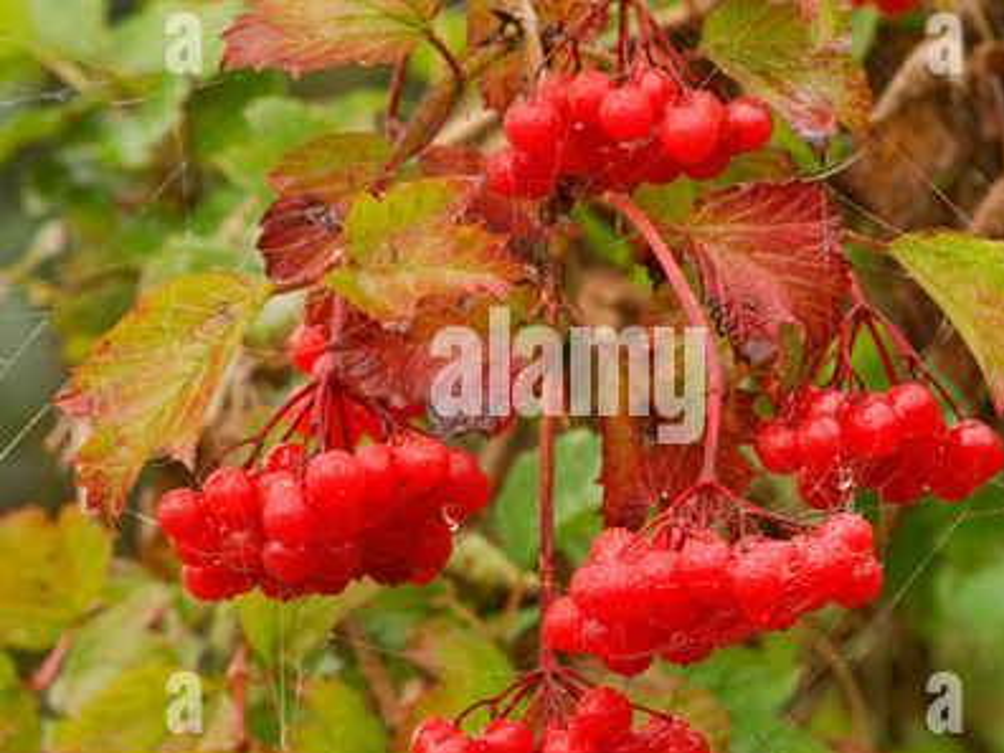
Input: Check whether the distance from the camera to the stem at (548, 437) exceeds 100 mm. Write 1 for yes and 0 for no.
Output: 1
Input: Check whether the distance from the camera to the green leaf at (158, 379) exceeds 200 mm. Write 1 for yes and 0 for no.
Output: 1
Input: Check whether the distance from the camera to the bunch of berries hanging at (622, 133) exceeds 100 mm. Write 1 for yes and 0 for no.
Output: 1
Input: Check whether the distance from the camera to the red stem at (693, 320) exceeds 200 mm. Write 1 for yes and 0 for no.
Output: 1
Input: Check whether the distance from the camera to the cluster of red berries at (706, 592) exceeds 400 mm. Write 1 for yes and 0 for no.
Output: 0
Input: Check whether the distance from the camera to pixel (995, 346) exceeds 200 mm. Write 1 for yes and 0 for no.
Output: 1
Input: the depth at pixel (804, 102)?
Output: 352 mm.
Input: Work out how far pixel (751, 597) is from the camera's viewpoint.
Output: 295 mm.
